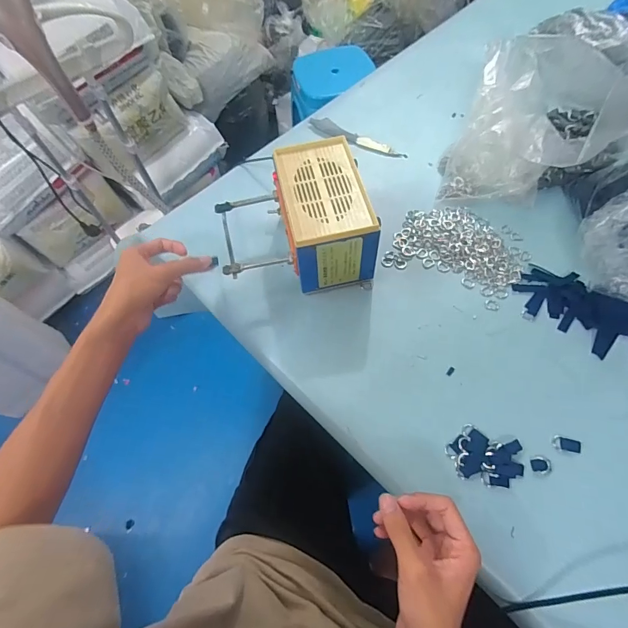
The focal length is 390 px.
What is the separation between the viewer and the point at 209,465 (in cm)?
116.6

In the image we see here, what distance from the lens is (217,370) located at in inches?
51.51

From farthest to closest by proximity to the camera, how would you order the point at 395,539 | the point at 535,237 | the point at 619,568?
1. the point at 535,237
2. the point at 619,568
3. the point at 395,539

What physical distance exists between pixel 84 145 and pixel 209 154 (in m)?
0.417

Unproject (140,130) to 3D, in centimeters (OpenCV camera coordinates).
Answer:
(-55.4, -58.6, 123.2)

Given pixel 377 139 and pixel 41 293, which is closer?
pixel 377 139

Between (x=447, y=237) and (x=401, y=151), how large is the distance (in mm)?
220

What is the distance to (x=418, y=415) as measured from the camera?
492mm

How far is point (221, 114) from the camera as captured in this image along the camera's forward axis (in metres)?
1.568

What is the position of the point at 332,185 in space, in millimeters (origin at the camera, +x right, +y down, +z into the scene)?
(25, -177, 530)

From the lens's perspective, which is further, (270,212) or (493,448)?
(270,212)

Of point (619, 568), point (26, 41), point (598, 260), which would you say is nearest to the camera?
point (619, 568)

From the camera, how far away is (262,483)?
63.0 cm

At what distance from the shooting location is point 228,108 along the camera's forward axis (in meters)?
1.575

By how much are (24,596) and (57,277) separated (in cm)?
137.6

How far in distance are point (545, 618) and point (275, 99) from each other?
1.940m

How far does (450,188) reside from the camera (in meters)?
0.649

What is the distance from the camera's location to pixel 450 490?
45.2 centimetres

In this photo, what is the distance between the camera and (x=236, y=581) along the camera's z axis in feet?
1.464

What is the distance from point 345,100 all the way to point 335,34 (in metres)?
1.310

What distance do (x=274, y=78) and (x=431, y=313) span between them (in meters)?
1.626

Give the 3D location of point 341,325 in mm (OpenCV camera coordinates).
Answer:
(39, 17, 556)

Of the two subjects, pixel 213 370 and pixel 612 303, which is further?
pixel 213 370
